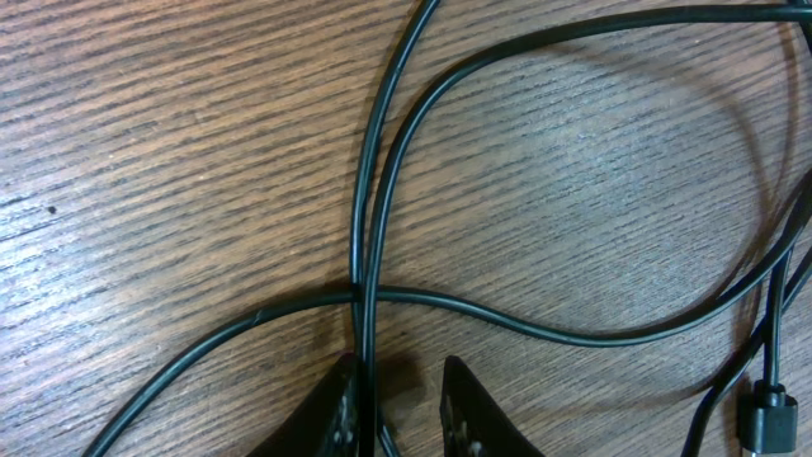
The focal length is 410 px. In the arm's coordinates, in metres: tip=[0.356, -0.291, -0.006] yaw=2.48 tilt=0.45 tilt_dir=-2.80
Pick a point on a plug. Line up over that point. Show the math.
Plug: pixel (768, 406)
Spot straight below the gripper: (396, 364)
Offset right in the picture ≈ 0.120 m
Offset up in the picture ≈ -0.023 m
Picture right, in the arm's axes = (cos(yaw), sin(yaw)) = (cos(2.48), sin(2.48)) = (-0.789, 0.614)
Picture up, in the arm's axes = (-sin(yaw), cos(yaw)) = (-0.614, -0.789)
Move = offset right × picture right + offset up × picture up = 0.120 × (-0.789, 0.614) + (-0.023) × (-0.614, -0.789) = (-0.081, 0.092) m
New position = tip + move = (0.356, -0.291) + (-0.081, 0.092) = (0.275, -0.199) m
Distance to move = √((-0.081)² + 0.092²) = 0.123 m
Lined up before the move (within 0.02 m)? 0.123 ≥ 0.02, so no
